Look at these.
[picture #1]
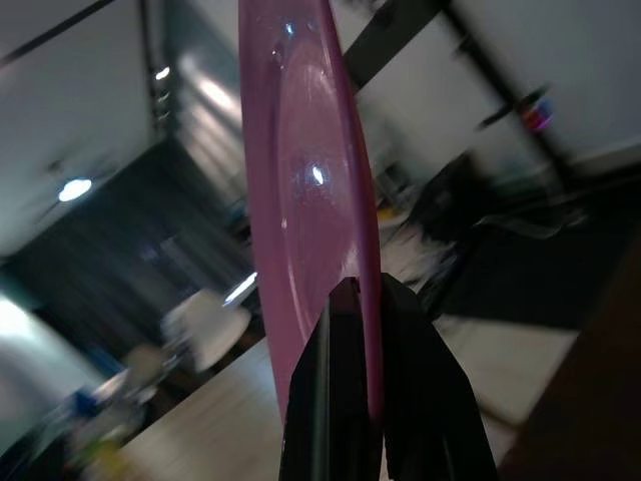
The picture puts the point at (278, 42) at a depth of 16.0cm.
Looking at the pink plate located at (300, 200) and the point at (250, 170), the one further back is the point at (250, 170).
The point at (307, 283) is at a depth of 17.4cm.
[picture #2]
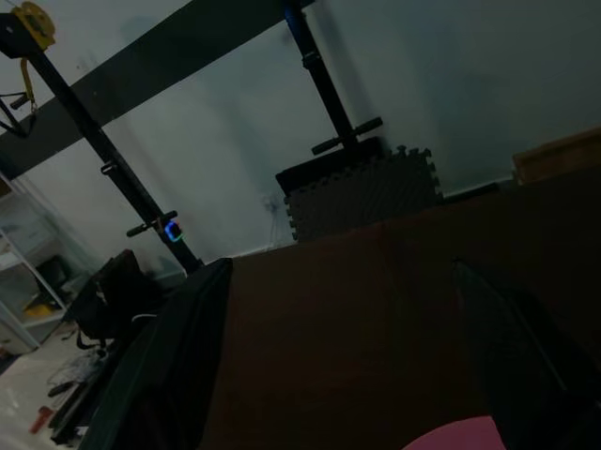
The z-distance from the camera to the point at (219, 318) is 9.4cm.
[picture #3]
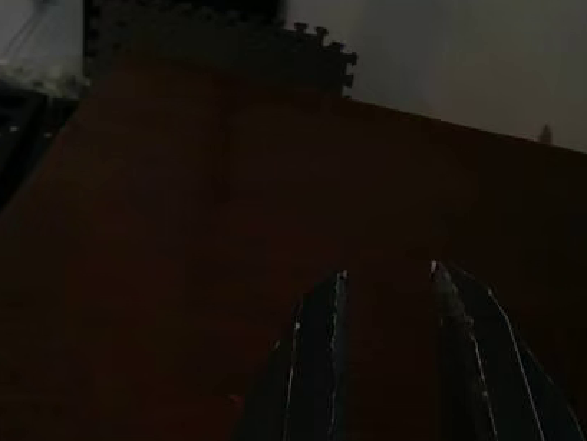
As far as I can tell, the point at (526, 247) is 42.1cm from the camera.
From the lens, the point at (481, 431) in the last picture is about 7.2cm away.
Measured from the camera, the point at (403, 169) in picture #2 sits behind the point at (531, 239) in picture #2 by 73.7cm.
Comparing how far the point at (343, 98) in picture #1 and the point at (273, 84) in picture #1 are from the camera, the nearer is the point at (343, 98) in picture #1.
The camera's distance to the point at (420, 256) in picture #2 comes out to 40.9cm.
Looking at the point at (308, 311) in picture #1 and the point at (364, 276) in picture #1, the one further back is the point at (308, 311) in picture #1.
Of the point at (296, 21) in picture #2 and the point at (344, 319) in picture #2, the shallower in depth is the point at (344, 319) in picture #2.
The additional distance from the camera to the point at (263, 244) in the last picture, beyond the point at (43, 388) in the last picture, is 10.5cm.
